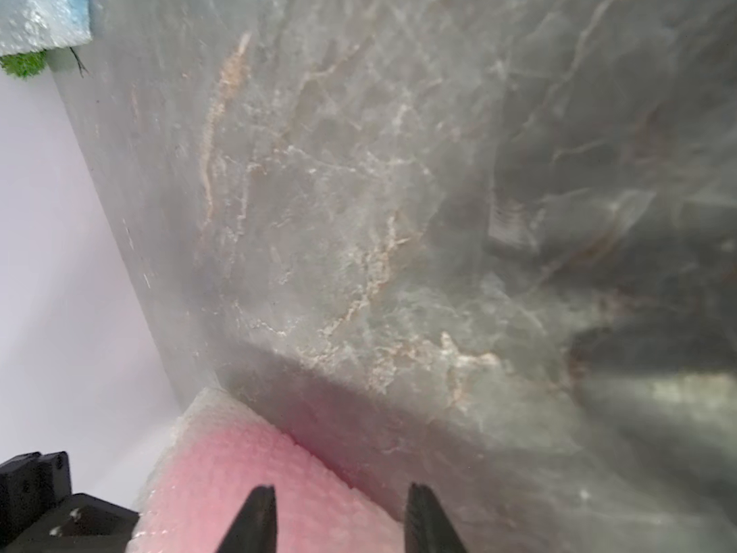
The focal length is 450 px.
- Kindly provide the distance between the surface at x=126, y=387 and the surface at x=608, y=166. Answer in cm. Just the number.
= 75.2
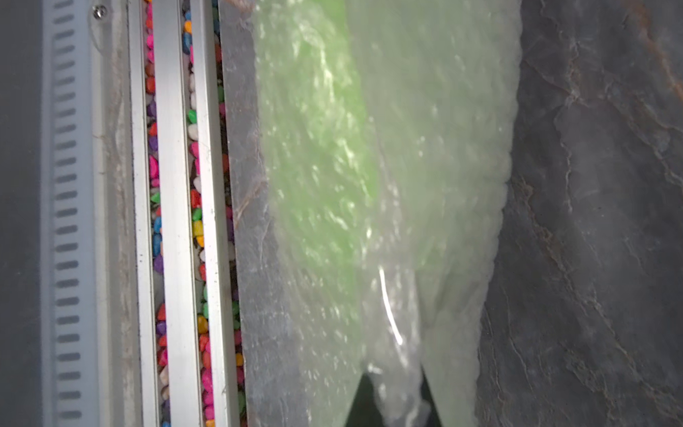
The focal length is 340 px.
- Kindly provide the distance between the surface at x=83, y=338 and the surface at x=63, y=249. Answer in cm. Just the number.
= 5.7
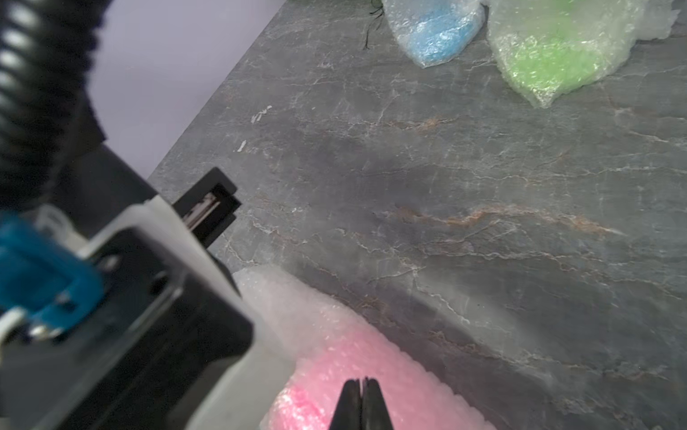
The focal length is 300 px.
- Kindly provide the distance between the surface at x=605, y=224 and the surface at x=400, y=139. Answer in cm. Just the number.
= 19.1
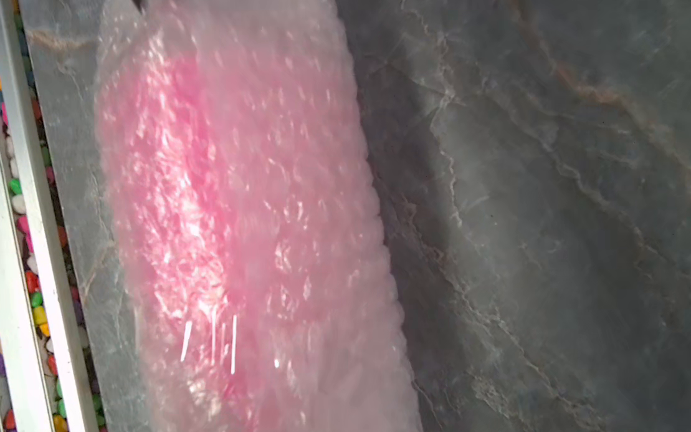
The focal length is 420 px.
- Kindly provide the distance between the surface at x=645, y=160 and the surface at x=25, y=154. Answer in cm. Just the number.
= 30.7
